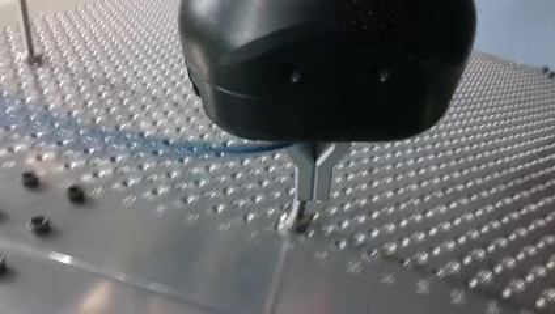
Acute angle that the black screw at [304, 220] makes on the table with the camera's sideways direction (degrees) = 65
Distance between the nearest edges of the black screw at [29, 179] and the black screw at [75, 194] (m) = 0.02
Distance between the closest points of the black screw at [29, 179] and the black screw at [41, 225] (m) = 0.03
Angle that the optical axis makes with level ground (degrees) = 32
